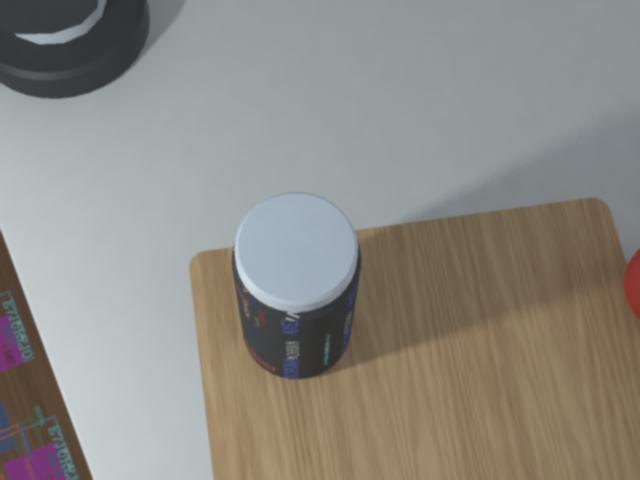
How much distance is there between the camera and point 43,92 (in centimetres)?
76.6

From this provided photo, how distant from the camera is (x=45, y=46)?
29.77 inches

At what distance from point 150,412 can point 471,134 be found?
0.320 metres

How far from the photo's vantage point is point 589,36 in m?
0.811

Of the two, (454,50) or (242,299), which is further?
(454,50)

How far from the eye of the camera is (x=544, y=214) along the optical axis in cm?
74.6

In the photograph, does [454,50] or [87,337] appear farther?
[454,50]

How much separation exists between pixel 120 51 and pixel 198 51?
0.067 metres

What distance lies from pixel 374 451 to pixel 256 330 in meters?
0.129

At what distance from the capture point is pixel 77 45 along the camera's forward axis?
75.7 centimetres

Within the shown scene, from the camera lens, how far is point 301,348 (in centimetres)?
62.1

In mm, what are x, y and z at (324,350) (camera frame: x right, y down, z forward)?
(3, 71, 640)

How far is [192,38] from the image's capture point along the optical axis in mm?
803

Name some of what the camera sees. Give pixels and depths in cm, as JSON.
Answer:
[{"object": "jar", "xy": [296, 283], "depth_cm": 55.9}]

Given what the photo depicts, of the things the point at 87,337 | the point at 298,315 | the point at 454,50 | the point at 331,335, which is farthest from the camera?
the point at 454,50

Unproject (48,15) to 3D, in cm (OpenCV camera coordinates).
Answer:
(-18.9, -15.7, 69.7)

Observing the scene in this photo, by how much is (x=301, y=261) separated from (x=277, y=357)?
0.342ft

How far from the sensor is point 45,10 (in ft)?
2.269
